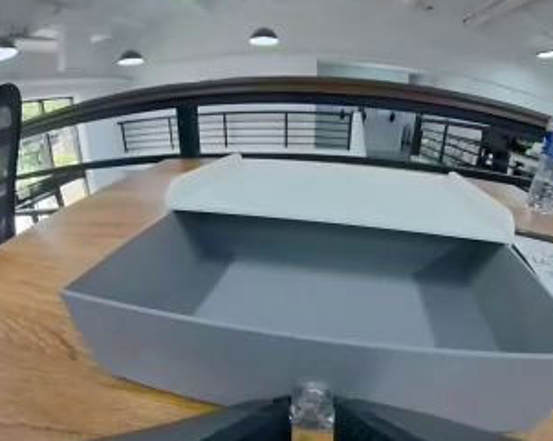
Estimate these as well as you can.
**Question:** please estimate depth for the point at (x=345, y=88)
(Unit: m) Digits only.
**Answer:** 0.745

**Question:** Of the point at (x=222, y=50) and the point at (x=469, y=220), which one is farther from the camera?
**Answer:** point at (x=222, y=50)

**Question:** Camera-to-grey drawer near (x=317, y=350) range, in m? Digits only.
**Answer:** 0.100

